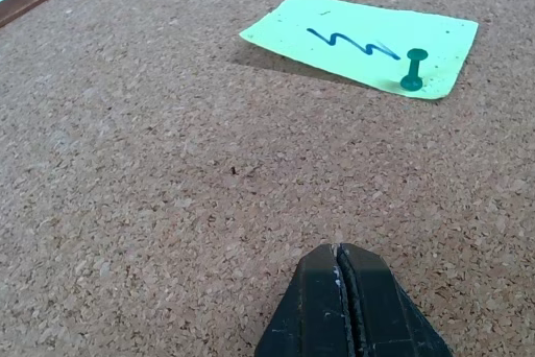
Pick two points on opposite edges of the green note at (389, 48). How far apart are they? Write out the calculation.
Real size ~ 8.6 cm
Endpoints: (258, 23), (462, 63)
Size in pixels = sqrt((462 - 258)**2 + (63 - 23)**2) = 208 px
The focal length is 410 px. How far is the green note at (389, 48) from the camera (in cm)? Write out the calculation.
Depth = focal length * real size / size in pixels = 410 * 8.6 / 208 = 17.0 cm
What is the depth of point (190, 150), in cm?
13.6
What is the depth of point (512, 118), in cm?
13.4
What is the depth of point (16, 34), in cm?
19.0
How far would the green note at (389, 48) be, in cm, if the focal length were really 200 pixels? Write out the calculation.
Depth = focal length * real size / size in pixels = 200 * 8.6 / 208 = 8.3 cm
